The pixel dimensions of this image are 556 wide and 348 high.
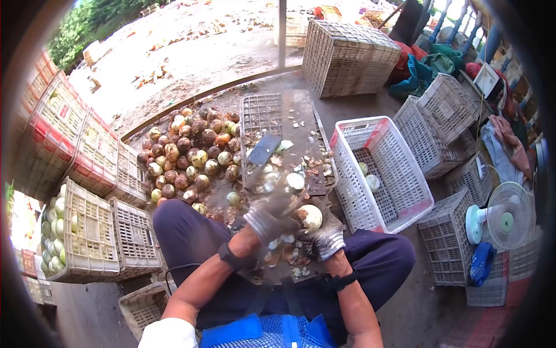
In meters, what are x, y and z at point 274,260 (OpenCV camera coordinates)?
(-0.012, 0.340, 0.742)

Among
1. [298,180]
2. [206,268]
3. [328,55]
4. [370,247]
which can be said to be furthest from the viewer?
[328,55]

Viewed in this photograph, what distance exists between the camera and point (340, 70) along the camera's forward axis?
86.1 centimetres

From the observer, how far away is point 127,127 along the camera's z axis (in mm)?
1041

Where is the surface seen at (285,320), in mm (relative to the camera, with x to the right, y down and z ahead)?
(16, 252, 258)

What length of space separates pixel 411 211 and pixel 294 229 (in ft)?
2.503

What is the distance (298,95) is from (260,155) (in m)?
0.371

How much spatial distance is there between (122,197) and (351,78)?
4.891 ft

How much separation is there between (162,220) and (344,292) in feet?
1.447

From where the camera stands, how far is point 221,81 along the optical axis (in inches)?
47.11

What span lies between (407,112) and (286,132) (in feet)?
3.002

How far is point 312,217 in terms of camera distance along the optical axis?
381 millimetres

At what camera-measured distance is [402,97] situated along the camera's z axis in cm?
109.7

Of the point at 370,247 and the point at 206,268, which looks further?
the point at 370,247

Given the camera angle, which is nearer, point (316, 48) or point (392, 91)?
point (316, 48)

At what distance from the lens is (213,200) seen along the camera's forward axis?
87.3 centimetres

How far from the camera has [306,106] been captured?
0.730 metres

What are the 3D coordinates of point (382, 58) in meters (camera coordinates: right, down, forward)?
(0.688, -0.817, 0.797)

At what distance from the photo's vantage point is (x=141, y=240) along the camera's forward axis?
2.130 feet

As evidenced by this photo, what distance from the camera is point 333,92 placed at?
1.046 metres

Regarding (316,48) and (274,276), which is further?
(316,48)

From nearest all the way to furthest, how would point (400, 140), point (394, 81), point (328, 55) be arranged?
point (400, 140)
point (328, 55)
point (394, 81)

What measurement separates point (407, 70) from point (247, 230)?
5.739 ft
